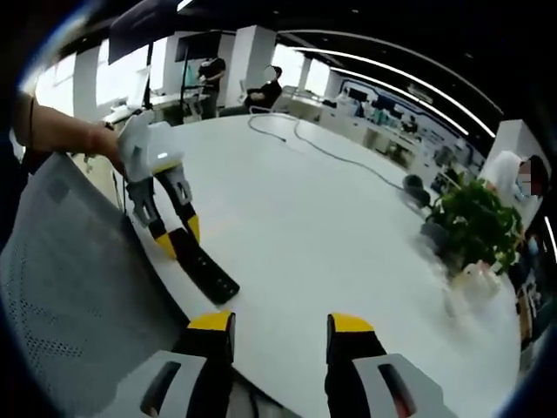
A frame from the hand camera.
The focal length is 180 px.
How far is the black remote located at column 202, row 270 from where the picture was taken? 240 millimetres
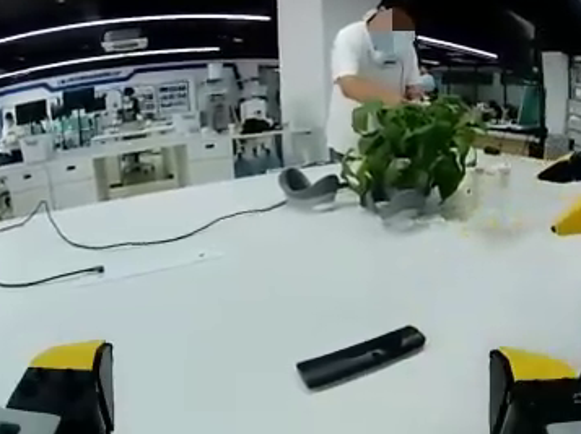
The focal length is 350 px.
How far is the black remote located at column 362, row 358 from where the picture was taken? 347 millimetres
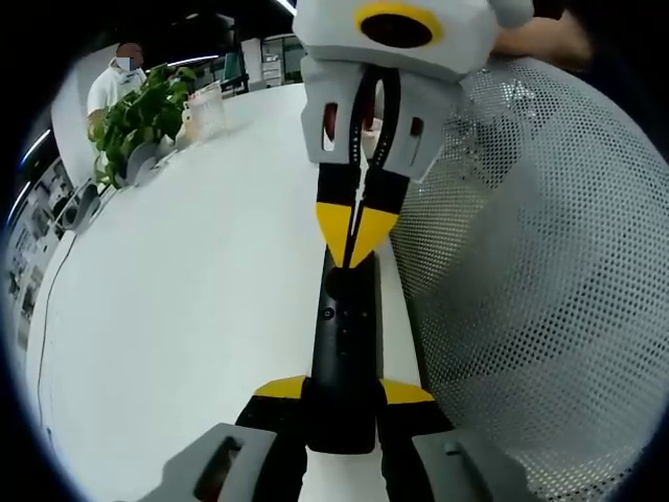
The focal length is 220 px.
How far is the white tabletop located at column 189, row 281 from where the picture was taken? 164 millimetres
